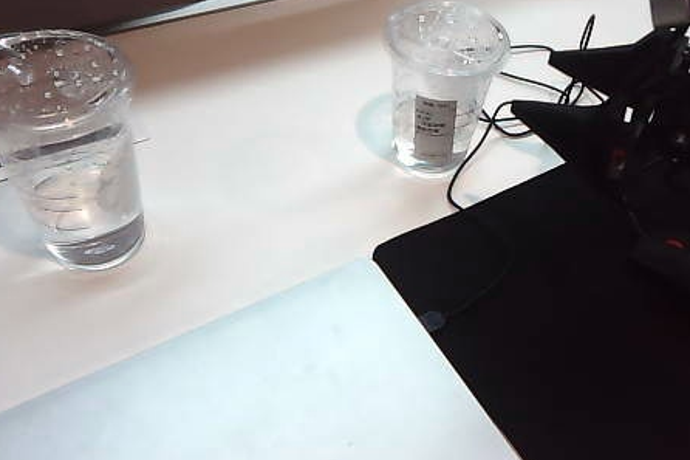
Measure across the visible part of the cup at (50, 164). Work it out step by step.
Physical span ≈ 15.6 cm
Edge pixels: (40, 32), (58, 260)
Span in pixels = √((58 − 40)² + (260 − 32)²) = 229 px
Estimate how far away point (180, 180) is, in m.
0.566
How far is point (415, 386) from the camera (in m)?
0.446
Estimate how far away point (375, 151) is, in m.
0.615
